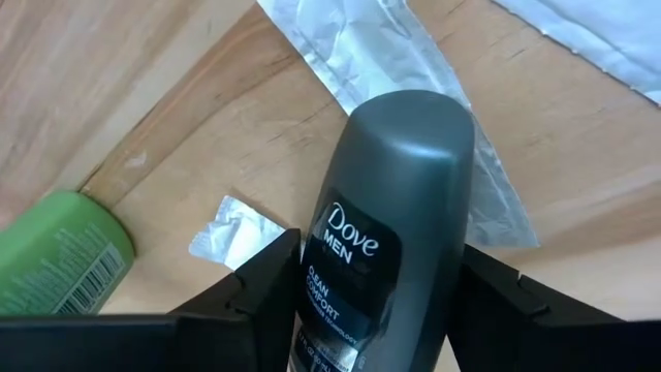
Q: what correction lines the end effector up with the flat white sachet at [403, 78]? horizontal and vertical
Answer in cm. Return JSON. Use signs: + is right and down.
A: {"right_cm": 0.5, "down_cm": -5.3}
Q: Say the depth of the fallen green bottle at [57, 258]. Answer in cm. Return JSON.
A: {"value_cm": 9.2}
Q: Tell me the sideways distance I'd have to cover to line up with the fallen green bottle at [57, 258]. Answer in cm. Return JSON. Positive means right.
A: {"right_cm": -8.7}
